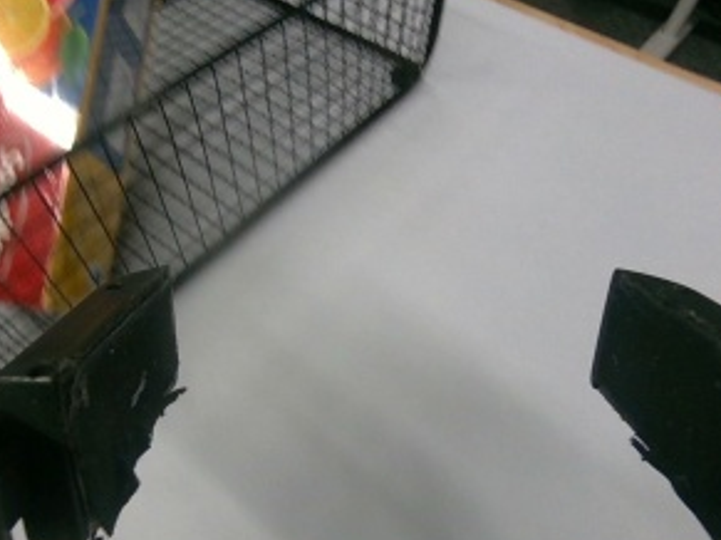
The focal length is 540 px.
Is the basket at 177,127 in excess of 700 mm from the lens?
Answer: No
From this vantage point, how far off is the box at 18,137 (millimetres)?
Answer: About 193 mm
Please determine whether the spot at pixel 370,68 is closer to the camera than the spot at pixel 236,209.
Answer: No
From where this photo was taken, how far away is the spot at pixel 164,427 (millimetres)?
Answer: About 218 mm
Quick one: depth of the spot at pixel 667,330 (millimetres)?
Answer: About 79 mm
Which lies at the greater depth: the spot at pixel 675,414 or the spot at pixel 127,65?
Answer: The spot at pixel 127,65
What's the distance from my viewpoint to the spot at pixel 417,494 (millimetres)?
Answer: About 212 mm
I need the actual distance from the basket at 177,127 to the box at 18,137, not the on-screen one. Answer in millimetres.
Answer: About 131 mm
